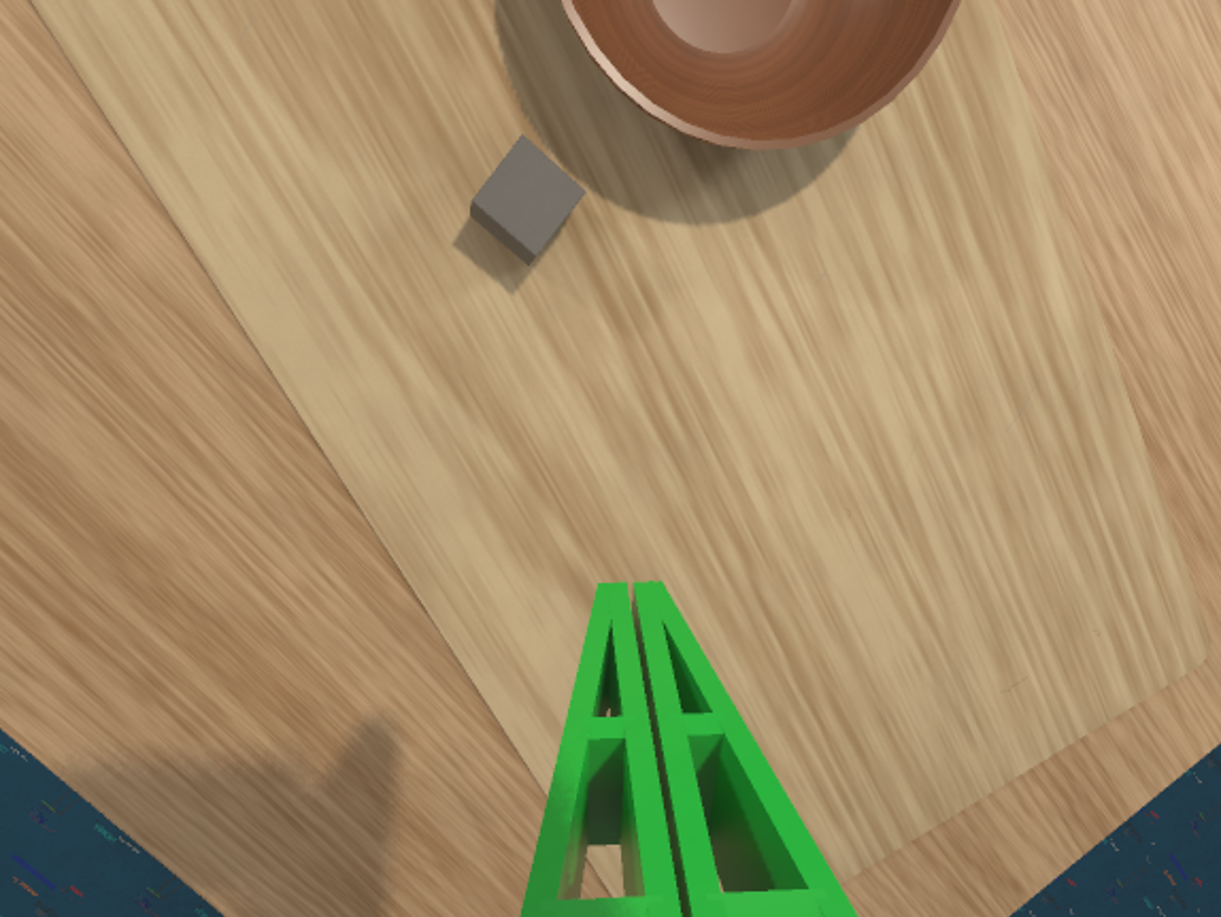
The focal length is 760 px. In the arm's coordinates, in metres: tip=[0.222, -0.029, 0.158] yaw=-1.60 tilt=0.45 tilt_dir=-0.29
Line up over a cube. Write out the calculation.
Cube: at (526, 201)
Where the gripper would land: (516, 449)
Offset right in the picture ≈ 0.004 m
Offset up in the picture ≈ 0.090 m
Picture right, in the arm's axes = (cos(yaw), sin(yaw)) = (cos(-1.60), sin(-1.60)) = (-0.029, -1.000)
Picture up, in the arm's axes = (-sin(yaw), cos(yaw)) = (1.000, -0.029)
Move = offset right * picture right + offset up * picture up = 0.004 * (-0.029, -1.000) + 0.090 * (1.000, -0.029) = (0.090, -0.007) m
New position = tip + move = (0.222, -0.029) + (0.090, -0.007) = (0.312, -0.036) m
Length of the move = sqrt(0.090^2 + (-0.007)^2) = 0.090 m
Lined up already (within 0.02 m)? 0.090 >= 0.02, so no
